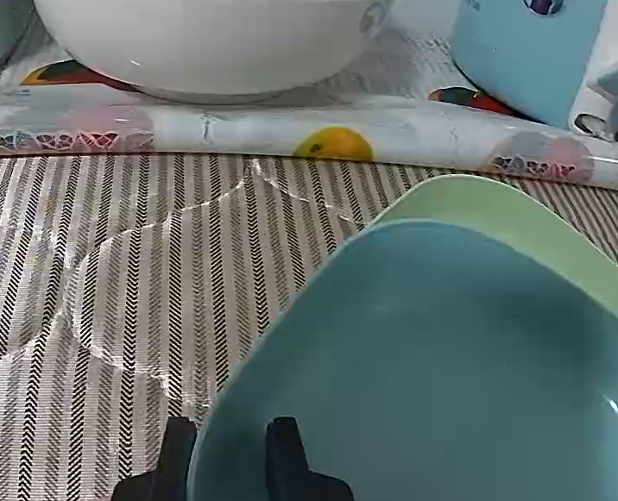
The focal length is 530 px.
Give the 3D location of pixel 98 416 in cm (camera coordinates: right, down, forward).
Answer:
(-6.7, 5.3, 15.4)

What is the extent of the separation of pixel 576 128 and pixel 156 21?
265mm

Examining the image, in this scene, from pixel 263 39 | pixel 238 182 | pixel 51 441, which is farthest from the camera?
pixel 238 182

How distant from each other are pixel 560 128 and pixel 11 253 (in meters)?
0.30

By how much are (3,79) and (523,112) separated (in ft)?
1.08

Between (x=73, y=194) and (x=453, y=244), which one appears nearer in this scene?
(x=453, y=244)

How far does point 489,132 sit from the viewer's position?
0.880 feet

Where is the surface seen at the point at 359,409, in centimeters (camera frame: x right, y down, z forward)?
(1.5, 4.3, 14.0)

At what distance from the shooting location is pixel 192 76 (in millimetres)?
220

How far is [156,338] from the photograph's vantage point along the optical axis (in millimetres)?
177

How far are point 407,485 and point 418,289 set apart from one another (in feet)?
0.19

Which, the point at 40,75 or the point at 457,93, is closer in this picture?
the point at 40,75

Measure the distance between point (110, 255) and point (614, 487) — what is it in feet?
0.66

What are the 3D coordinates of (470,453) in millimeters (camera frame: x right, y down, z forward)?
(49, 58, 143)

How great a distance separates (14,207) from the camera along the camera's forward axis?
0.662 ft

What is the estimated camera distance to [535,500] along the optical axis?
138mm

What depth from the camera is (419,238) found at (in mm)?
158

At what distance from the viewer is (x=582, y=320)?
0.530ft

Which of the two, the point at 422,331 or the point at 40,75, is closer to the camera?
the point at 422,331

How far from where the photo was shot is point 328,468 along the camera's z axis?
128 mm

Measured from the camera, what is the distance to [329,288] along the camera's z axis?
0.469 feet

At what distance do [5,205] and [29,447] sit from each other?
11.2 centimetres

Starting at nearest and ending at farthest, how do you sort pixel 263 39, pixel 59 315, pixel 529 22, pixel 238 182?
pixel 59 315, pixel 263 39, pixel 238 182, pixel 529 22
